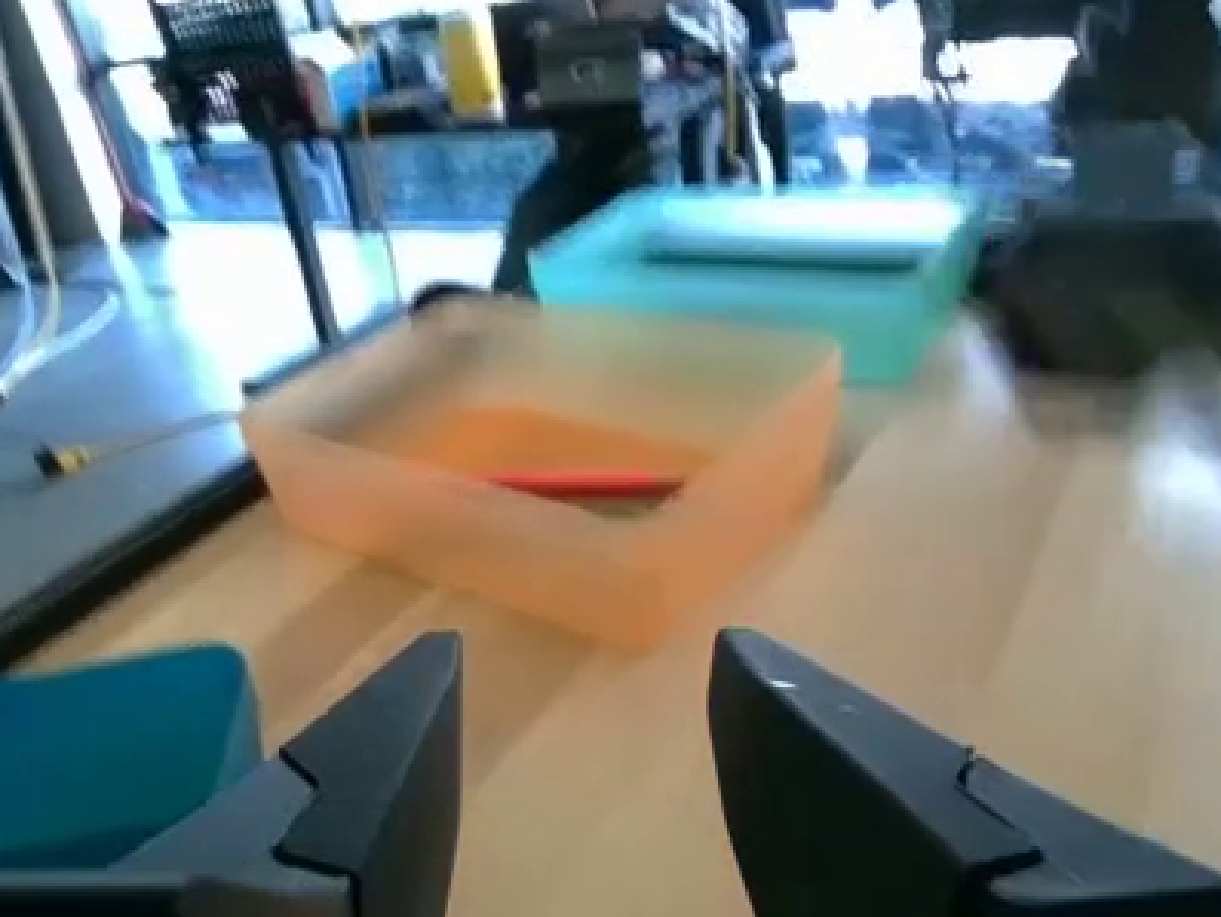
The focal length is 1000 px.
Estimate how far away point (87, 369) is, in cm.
373.8
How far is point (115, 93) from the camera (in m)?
4.792
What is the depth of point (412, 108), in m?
2.285
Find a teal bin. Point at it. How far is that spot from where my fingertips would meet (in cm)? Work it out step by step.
Where the fingertips would meet: pixel (577, 690), depth ≈ 11.0 cm
Teal bin: pixel (793, 246), depth ≈ 72.6 cm
Forward = object depth − fingertip depth = 72.6 − 11.0 = 61.6 cm
Right of the fingertips ≈ 21.5 cm
Down from the fingertips ≈ -21.7 cm
Total distance = √(forward² + right² + down²) = √(61.6² + 21.5² + (-21.7)²) = 68.8 cm
